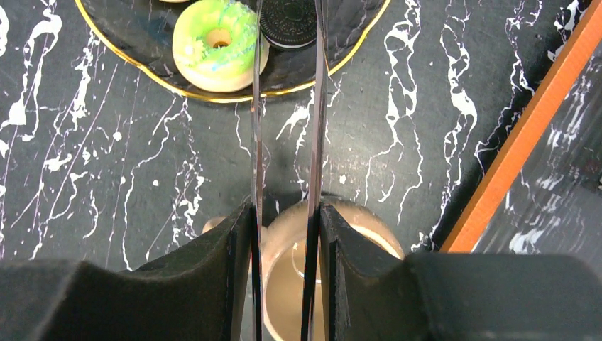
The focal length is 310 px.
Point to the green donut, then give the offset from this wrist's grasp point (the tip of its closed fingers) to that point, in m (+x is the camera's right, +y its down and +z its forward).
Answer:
(216,44), offset (-0.052, -0.109, 0.068)

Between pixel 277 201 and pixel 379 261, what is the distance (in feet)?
0.61

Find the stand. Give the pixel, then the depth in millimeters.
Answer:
[135,28], 232 millimeters

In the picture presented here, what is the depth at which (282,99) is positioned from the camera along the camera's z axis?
254mm

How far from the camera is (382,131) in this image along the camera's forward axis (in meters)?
0.26

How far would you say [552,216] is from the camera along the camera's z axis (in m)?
0.27

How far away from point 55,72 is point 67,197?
10.1 centimetres

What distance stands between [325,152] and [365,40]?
0.325ft

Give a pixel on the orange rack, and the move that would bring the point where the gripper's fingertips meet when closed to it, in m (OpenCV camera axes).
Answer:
(518, 135), offset (0.178, -0.048, 0.090)

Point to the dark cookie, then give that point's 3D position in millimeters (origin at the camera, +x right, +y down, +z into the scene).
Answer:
(287, 25), at (-8, -88, 181)

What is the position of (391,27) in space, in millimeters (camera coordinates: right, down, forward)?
(75, -122, 255)

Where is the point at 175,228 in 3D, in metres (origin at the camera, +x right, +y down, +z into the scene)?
(-0.105, 0.045, 0.255)

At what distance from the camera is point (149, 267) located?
0.07 m

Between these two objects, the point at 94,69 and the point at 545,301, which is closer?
the point at 545,301

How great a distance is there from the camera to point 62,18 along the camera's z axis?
24.3 cm

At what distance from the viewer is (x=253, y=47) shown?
0.21 metres

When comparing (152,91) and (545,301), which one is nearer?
(545,301)

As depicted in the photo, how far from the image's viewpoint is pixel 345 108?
0.842 feet

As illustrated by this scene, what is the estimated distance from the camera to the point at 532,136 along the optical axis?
0.24 m

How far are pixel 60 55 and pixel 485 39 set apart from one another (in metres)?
0.35

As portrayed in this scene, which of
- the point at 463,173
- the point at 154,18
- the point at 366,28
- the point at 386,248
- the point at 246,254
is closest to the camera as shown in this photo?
the point at 246,254
